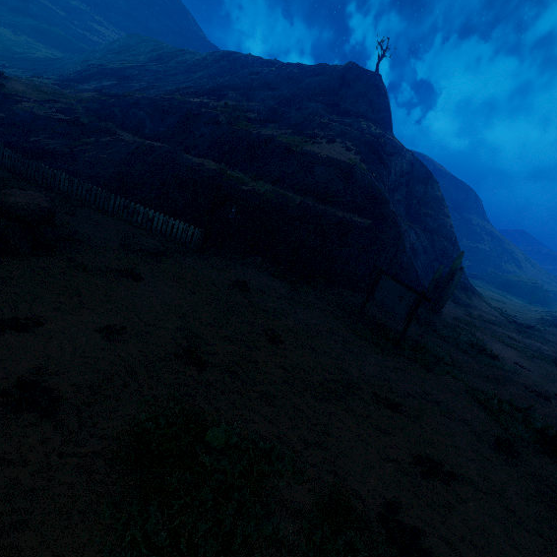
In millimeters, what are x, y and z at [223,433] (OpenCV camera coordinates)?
(-815, 2329, 4719)

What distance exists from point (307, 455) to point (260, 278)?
853cm

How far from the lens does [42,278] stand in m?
7.52

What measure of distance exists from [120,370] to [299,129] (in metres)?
26.0

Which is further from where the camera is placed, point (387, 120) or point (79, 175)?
point (387, 120)

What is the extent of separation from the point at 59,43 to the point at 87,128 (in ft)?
264

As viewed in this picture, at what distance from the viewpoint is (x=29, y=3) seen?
79400mm

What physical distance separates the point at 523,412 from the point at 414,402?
13.8 feet

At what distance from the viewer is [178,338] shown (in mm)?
7079

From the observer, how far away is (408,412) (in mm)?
7548

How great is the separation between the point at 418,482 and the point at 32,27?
11060 cm

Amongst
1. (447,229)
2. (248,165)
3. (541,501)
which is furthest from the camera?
(447,229)

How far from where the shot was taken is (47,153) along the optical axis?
19.0m

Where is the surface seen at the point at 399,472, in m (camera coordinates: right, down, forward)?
(2.13, 3.43, 5.52)

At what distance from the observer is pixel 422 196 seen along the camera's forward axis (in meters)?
35.1

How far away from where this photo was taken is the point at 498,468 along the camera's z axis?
660 cm

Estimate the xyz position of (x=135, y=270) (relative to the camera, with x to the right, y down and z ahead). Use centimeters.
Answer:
(-450, -26, 993)

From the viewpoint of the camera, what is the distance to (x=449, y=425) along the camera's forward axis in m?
7.62

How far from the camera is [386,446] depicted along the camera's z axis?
6107 mm

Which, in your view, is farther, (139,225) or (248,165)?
(248,165)

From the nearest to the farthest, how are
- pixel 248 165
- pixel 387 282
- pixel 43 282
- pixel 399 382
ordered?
1. pixel 43 282
2. pixel 399 382
3. pixel 387 282
4. pixel 248 165

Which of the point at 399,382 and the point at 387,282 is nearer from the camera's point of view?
the point at 399,382

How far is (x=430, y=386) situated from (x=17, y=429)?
969 cm
